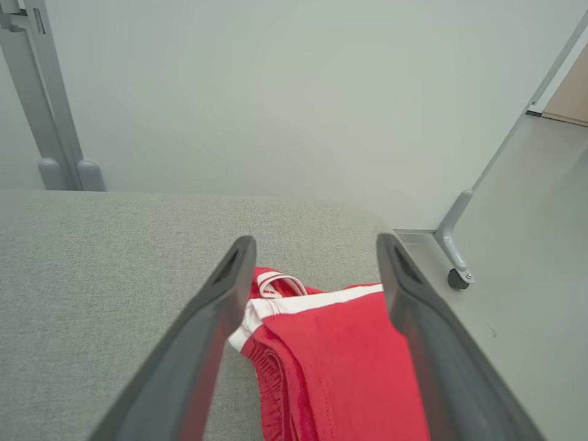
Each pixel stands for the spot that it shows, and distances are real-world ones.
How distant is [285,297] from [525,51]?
2.548 ft

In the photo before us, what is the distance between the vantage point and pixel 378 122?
69.0 cm

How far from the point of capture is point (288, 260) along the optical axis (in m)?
0.341

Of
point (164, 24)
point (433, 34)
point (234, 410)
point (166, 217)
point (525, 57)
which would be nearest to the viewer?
point (234, 410)

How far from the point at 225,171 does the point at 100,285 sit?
1.523 ft

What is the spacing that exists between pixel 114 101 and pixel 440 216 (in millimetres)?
911

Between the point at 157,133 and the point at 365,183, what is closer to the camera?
the point at 157,133

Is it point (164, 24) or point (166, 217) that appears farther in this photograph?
point (164, 24)

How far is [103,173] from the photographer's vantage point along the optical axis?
64.5 cm

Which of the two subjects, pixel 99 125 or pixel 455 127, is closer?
pixel 99 125

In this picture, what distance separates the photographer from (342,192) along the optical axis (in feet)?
2.653

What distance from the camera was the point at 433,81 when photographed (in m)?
0.644

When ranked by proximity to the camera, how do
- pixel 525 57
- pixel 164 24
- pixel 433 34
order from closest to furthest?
pixel 164 24, pixel 433 34, pixel 525 57

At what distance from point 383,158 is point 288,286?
1.898 feet

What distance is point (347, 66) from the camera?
59.2 centimetres

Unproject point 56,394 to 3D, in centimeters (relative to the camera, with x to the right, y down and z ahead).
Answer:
(-16.1, 11.8, 20.2)

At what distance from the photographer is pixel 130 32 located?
48.9 cm

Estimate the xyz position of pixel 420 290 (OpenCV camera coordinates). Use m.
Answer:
(0.034, 0.019, 0.080)

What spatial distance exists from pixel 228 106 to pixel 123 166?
0.262 meters

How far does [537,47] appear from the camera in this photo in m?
0.630

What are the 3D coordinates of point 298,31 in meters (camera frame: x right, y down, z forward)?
(0.008, -0.338, 0.534)

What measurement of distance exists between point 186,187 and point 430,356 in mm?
702

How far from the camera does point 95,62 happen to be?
0.508 metres
